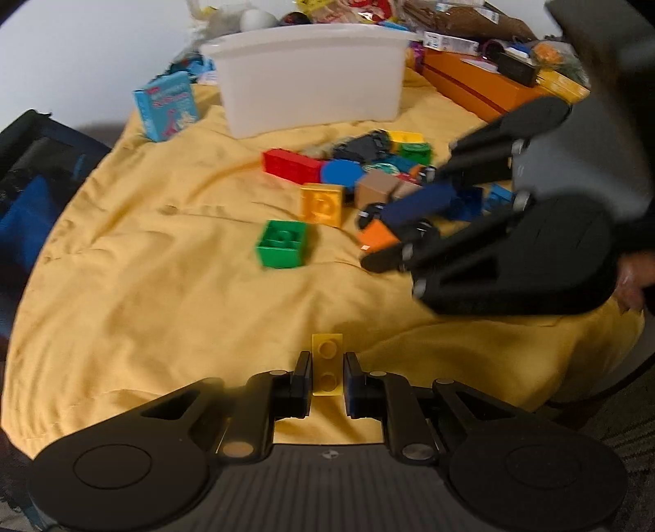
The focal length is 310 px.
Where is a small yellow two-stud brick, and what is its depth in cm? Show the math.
Location: (326, 364)
Endpoints: (326, 333), (329, 392)
Size in the image = √((329 − 326)² + (392 − 333)²) = 59 px
Physical size ≈ 2.9 cm
Distance from the camera = focal length × physical size ÷ size in the image = 310 × 2.9 ÷ 59 = 15.2 cm
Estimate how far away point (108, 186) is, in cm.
31.1
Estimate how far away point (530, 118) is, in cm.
11.5
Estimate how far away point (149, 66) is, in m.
0.61
